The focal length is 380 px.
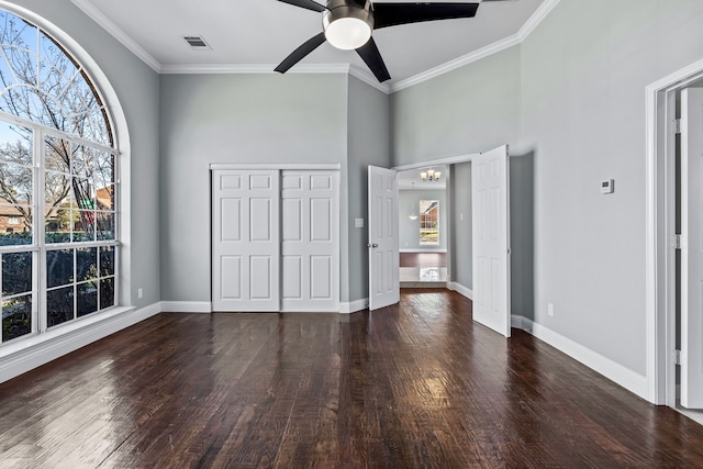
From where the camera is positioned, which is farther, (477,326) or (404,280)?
(404,280)

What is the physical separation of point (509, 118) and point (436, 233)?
10077 mm

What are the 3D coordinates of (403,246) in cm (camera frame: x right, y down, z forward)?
(200, 46, 1455)

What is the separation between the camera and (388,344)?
153 inches

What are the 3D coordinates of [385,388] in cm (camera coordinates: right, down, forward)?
(25, 113, 280)

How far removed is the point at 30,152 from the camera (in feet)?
11.0

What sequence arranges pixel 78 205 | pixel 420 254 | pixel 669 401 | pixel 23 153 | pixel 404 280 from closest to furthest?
pixel 669 401, pixel 23 153, pixel 78 205, pixel 404 280, pixel 420 254

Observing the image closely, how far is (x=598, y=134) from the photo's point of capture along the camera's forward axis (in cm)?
314

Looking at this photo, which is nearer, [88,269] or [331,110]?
[88,269]

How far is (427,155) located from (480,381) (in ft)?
11.4

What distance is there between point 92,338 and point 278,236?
2.43m

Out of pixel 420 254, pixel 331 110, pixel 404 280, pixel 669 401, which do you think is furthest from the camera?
pixel 420 254

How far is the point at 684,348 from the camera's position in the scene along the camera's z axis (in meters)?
2.44

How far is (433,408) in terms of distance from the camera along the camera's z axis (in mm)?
2480

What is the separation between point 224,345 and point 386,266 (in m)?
2.67

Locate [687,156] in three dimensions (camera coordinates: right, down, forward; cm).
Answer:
(214, -50, 242)

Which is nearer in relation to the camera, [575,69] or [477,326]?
[575,69]

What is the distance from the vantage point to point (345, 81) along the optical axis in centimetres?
532

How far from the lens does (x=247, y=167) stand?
534 centimetres

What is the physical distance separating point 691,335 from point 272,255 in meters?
4.44

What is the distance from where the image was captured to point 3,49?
3168 mm

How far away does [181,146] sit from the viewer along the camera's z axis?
17.5 ft

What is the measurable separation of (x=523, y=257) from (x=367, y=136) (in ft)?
9.04
